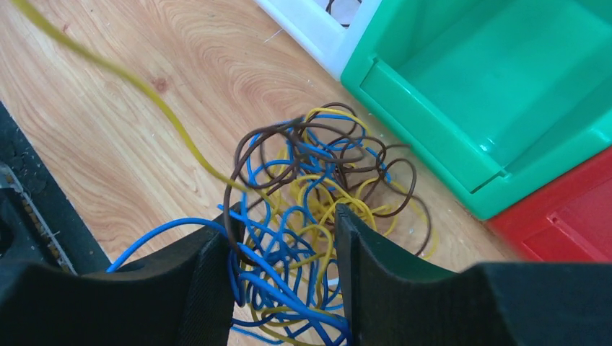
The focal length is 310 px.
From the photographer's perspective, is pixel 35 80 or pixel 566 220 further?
pixel 35 80

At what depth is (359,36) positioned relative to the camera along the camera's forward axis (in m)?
0.181

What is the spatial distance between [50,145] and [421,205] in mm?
302

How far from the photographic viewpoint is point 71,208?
262 millimetres

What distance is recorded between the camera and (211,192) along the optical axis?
22.7 cm

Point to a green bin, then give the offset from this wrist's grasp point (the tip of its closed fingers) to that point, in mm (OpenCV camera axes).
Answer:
(499, 86), offset (141, -78, 63)

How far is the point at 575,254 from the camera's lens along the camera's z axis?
145 mm

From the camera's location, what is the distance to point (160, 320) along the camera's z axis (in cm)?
6.0

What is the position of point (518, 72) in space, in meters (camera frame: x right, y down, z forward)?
(0.149, -0.068, 0.212)

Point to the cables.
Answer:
(318, 195)

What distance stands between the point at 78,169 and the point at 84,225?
4.7 cm

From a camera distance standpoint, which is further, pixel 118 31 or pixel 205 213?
pixel 118 31

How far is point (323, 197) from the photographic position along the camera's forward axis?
0.195 metres

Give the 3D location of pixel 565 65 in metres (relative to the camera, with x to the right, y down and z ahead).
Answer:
(0.178, -0.072, 0.209)

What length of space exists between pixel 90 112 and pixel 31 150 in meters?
0.082

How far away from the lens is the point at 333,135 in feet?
0.729

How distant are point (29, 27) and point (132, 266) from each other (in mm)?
362

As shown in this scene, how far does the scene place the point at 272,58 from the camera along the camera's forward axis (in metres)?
0.249

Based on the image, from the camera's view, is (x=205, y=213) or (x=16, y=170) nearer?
(x=205, y=213)
